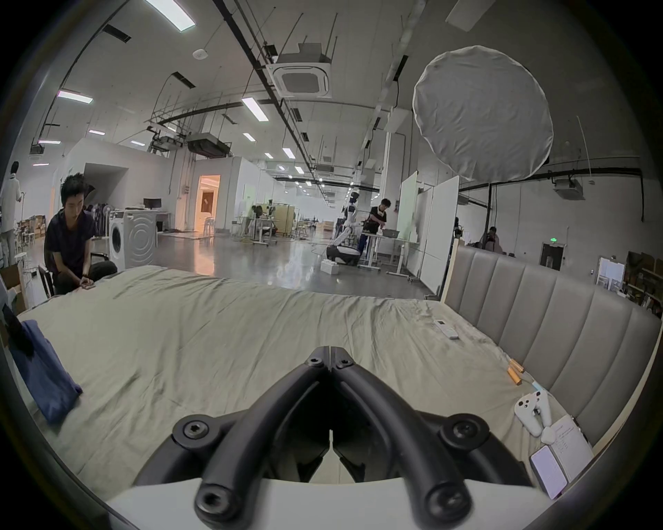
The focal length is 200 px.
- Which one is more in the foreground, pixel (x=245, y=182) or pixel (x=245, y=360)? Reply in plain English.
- It looks like pixel (x=245, y=360) is nearer.
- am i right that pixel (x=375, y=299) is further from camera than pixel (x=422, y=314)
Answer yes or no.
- Yes.
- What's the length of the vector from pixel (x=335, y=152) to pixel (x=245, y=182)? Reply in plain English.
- About 372 cm.
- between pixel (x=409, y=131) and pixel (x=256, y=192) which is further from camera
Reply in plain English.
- Pixel (x=256, y=192) is more distant.
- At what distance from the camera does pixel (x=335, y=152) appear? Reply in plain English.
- Depth: 705 cm.
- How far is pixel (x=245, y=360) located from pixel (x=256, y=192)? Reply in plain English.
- ~793 cm
